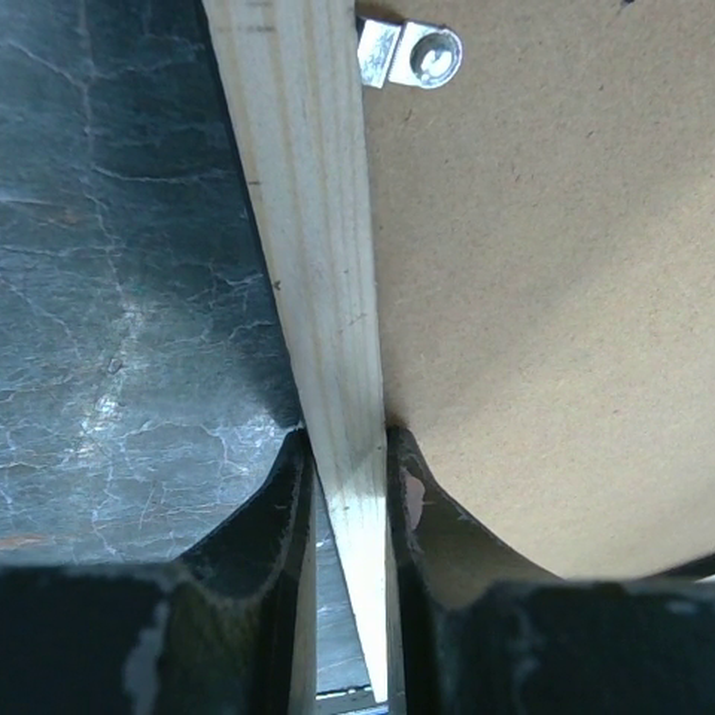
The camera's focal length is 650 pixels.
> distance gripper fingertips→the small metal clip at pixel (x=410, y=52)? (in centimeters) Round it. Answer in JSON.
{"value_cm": 9}
